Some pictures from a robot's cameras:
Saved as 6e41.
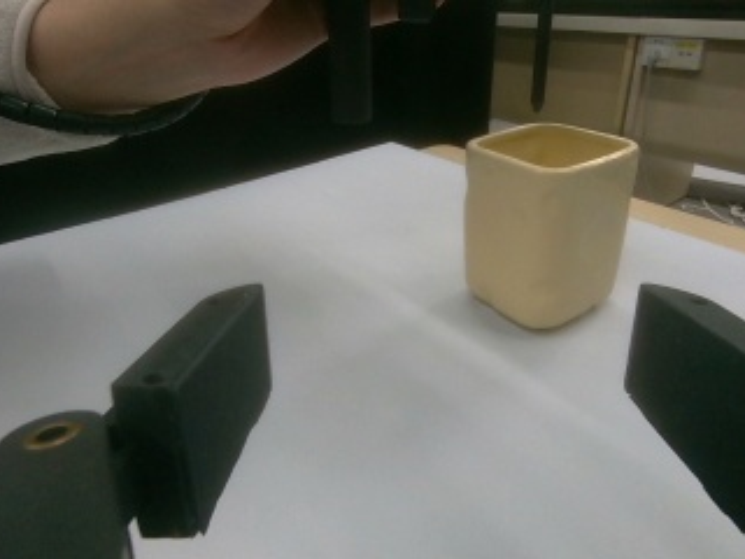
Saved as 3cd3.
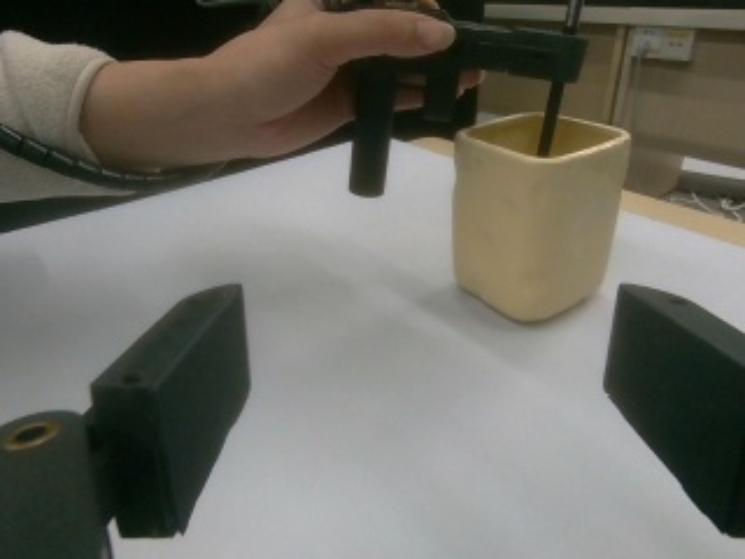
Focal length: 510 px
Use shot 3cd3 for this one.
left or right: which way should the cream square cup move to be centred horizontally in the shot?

left

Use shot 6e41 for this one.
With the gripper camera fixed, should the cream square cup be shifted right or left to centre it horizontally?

left

